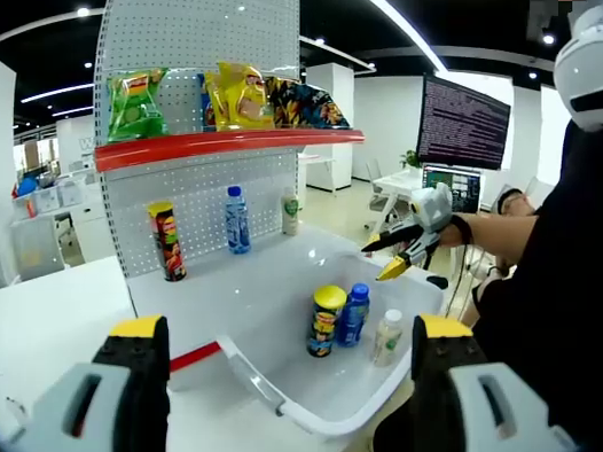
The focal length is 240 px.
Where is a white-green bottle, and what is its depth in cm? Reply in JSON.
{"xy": [289, 201], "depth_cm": 83.4}
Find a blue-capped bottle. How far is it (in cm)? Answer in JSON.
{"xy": [235, 209], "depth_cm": 70.0}
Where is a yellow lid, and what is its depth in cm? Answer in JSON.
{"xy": [330, 297], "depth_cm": 48.3}
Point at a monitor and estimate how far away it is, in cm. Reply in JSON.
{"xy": [462, 132], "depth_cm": 81.4}
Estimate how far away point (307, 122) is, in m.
0.66
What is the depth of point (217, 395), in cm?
40.8
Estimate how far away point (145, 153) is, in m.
0.32
